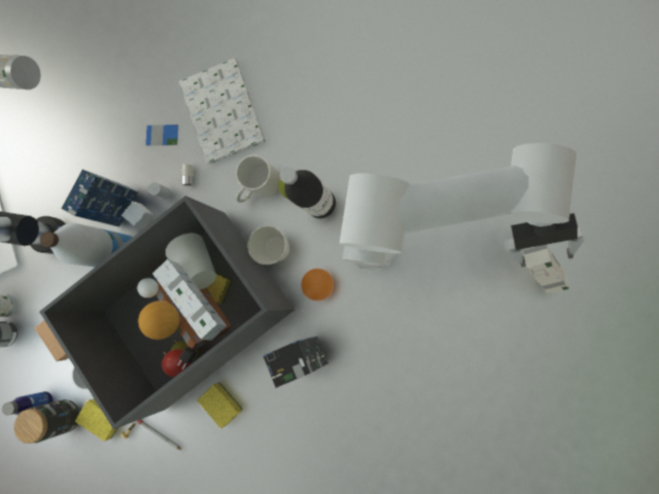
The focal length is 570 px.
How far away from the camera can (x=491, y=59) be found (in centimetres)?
133.4

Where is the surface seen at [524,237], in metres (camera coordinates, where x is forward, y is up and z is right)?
(0.959, 0.017, 0.336)

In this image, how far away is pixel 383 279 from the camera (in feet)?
4.366

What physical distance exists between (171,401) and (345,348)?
0.425m

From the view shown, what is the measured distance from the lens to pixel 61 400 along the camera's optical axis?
1426 mm

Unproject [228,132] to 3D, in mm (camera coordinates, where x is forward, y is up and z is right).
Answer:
(1428, 285, -251)

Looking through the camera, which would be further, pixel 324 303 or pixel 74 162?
pixel 74 162

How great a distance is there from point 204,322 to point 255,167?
426mm

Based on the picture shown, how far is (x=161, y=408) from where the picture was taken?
4.381 feet

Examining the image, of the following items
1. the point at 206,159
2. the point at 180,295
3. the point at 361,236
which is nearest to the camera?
the point at 361,236

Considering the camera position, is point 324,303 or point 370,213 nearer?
point 370,213

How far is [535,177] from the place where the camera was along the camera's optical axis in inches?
31.31

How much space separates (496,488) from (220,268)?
2.674 ft

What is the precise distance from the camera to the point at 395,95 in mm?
1371

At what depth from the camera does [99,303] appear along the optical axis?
139.2cm

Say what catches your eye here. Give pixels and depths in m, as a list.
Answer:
- box (189, 300): 1.202 m
- cup (268, 245): 1.390 m
- jar (46, 421): 1.326 m

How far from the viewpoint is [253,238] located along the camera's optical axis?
4.376 feet

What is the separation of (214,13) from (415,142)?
62.6 centimetres
